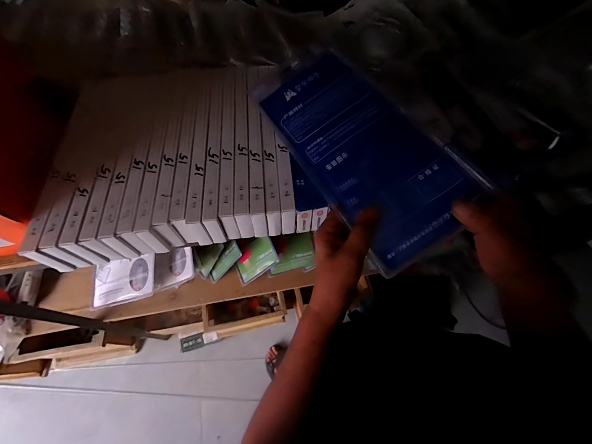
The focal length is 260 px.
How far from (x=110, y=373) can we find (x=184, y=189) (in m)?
1.347

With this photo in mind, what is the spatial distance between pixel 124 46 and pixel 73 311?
74.3 centimetres

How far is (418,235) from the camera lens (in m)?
0.270

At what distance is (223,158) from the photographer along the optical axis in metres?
0.393

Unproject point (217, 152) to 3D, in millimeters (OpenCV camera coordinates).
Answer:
(-119, -105, 399)

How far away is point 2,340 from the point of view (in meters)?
0.736

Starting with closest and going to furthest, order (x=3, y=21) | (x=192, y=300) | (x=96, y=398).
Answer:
(x=3, y=21), (x=192, y=300), (x=96, y=398)

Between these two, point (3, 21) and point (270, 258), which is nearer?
point (3, 21)

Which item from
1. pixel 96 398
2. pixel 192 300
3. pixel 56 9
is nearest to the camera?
pixel 56 9

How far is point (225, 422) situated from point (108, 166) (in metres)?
1.285

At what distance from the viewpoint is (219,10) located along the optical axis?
2.023 ft

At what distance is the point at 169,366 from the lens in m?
1.239

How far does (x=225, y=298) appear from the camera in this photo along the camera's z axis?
0.838 m

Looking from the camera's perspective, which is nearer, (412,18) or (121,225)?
(121,225)

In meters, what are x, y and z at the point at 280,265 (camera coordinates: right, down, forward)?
(-0.051, 0.144, 0.877)

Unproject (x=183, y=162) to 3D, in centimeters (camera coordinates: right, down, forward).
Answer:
(-16.7, -8.8, 38.7)

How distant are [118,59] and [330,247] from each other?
20.53 inches

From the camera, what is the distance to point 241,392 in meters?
1.212

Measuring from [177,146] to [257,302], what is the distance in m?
0.909

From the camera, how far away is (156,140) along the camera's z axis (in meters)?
0.405

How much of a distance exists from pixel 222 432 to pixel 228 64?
4.720 feet

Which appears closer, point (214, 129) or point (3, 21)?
point (214, 129)

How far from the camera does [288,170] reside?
15.34 inches
